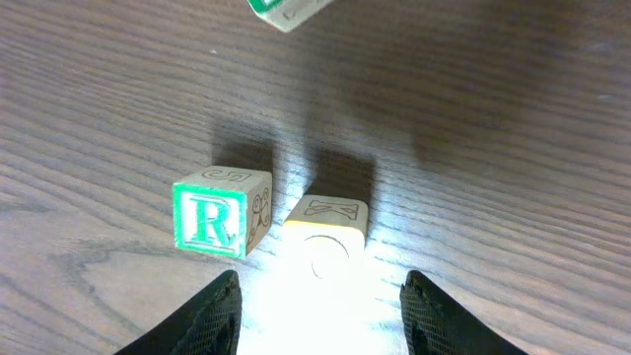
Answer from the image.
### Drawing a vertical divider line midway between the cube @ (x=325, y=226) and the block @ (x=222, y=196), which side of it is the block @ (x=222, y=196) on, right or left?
left

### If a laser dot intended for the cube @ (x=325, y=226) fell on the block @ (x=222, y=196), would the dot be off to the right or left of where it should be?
left

